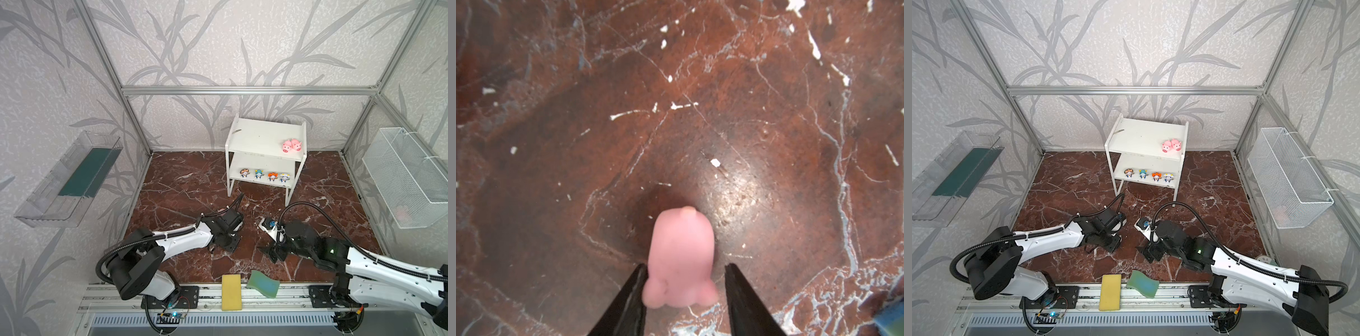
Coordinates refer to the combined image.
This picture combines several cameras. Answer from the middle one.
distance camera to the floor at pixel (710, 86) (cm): 9.4
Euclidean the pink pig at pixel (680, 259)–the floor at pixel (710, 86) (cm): 7.8
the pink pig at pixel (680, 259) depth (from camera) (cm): 8.4
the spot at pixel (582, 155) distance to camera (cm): 9.5
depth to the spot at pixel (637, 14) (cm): 8.7
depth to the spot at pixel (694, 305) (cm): 11.1
